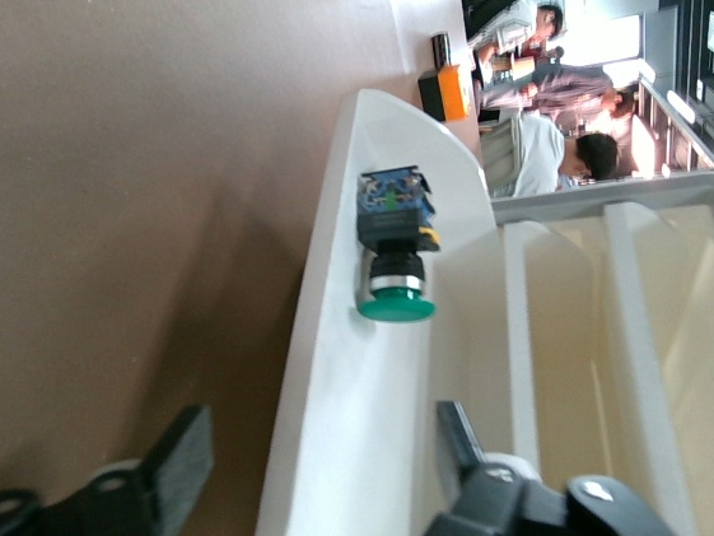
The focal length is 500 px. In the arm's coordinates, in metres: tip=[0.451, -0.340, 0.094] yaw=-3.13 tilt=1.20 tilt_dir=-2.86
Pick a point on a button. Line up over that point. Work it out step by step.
Button: pixel (392, 243)
Going straight down, the gripper lands at: (102, 406)
Offset right in the image ≈ 0.084 m
Offset up in the image ≈ 0.071 m
Image right, in the arm's axes = (cos(yaw), sin(yaw)) = (cos(-3.13), sin(-3.13)) = (-1.000, -0.012)
Image up, in the arm's axes = (-sin(yaw), cos(yaw)) = (0.012, -1.000)
Move = offset right · image right + offset up · image up = 0.084 · (-1.000, -0.012) + 0.071 · (0.012, -1.000) = (-0.083, -0.072) m
Target = tip + move = (0.451, -0.340) + (-0.083, -0.072) = (0.368, -0.412) m
Distance to move = √((-0.083)² + (-0.072)²) = 0.110 m
Lined up before the move (within 0.02 m)? 0.110 ≥ 0.02, so no
